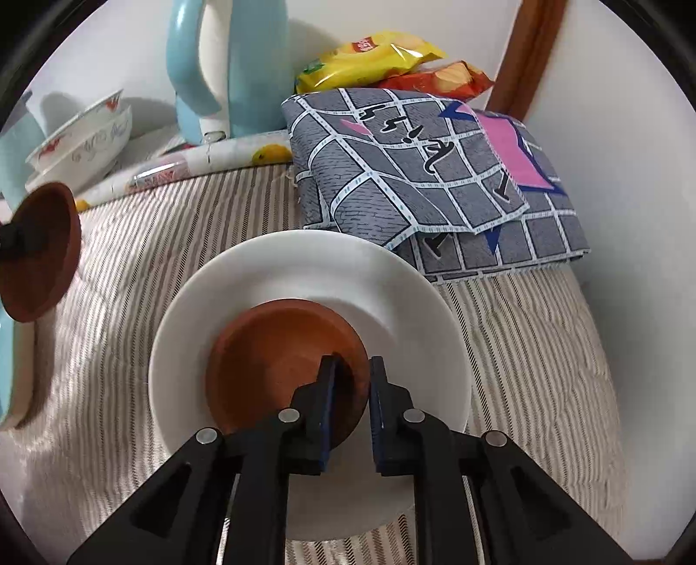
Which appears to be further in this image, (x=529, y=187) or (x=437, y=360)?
(x=529, y=187)

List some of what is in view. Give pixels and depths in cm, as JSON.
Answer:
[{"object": "white bowl", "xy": [305, 248], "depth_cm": 11.5}, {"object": "smaller brown bowl", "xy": [279, 348], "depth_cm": 11.7}]

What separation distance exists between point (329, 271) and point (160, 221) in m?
0.180

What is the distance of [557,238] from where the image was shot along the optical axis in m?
0.187

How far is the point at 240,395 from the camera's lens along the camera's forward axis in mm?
103

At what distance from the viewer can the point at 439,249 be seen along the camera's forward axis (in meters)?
0.180

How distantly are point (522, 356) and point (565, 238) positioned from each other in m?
0.123

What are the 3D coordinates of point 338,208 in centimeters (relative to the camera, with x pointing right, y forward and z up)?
(-0.8, 14.2, 4.8)

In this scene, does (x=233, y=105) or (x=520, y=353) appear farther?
(x=233, y=105)

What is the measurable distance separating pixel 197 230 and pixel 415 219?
165mm

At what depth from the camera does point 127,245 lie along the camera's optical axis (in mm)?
169

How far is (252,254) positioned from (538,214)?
0.774ft

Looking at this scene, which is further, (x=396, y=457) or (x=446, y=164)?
(x=446, y=164)

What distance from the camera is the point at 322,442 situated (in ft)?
0.225

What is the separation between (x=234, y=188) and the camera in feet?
0.680

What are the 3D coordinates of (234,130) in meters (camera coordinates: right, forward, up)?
(-0.120, 0.212, 0.167)

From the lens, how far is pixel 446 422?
8.6 cm

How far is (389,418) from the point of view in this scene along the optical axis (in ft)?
0.254
